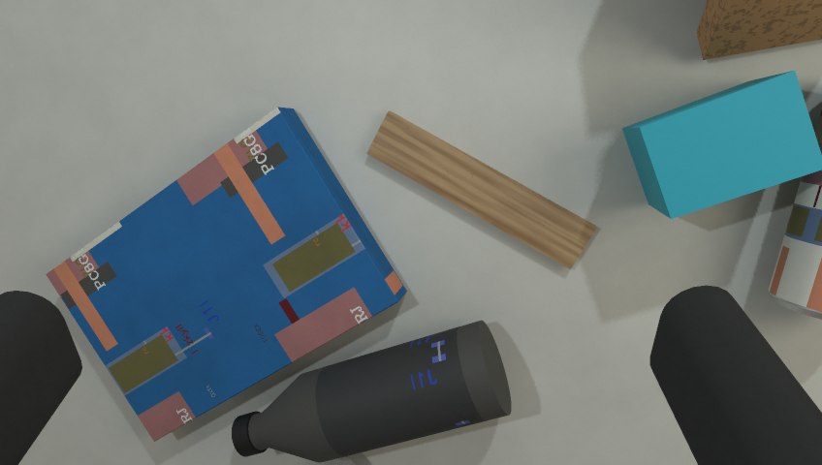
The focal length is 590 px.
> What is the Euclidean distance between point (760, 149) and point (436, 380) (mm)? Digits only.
223
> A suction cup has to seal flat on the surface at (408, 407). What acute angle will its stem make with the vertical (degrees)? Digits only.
2
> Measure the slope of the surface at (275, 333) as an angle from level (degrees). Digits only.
0
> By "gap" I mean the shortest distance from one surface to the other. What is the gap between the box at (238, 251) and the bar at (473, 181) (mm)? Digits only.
30
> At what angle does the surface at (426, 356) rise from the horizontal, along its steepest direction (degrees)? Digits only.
53
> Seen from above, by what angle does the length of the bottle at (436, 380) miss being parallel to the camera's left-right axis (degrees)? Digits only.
21
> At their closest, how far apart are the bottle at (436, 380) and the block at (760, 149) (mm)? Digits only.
131
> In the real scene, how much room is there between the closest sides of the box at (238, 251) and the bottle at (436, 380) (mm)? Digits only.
10
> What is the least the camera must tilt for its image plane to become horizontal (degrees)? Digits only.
15
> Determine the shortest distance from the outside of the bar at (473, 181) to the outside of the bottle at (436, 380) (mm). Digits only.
59
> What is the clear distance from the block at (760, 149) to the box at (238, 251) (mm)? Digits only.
174
